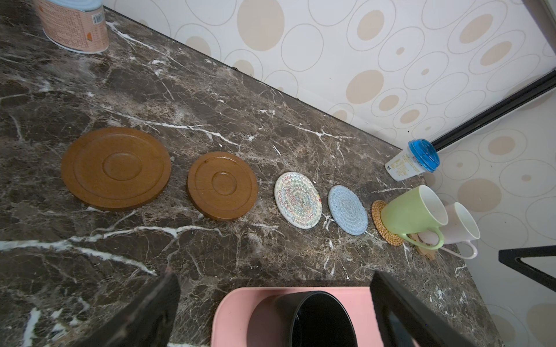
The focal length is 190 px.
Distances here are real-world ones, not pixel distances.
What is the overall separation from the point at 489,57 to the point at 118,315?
0.84 m

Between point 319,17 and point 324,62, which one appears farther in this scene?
point 324,62

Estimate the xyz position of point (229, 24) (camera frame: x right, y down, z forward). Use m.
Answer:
(-0.102, -0.309, 0.430)

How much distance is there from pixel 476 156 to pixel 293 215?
74.5 centimetres

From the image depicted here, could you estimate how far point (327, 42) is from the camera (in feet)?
1.54

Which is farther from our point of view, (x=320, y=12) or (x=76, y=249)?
(x=320, y=12)

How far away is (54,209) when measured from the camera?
0.20 m

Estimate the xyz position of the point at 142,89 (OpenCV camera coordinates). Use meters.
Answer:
(-0.218, -0.130, 0.319)

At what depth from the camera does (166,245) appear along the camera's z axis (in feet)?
0.78

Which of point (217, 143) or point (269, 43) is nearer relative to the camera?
point (217, 143)

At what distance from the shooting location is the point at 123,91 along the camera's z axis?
30.2cm

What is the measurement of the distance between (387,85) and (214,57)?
487 mm

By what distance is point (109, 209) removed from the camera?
0.22m

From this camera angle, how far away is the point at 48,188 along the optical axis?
0.21 m

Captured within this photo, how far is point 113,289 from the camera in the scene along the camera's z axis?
19.8 centimetres

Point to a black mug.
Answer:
[301, 318]

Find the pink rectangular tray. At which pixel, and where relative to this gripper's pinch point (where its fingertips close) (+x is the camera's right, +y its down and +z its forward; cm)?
(237, 300), offset (-4.6, 9.7, 14.6)

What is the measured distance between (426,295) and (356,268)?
0.21 metres

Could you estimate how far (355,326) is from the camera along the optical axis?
0.31 metres
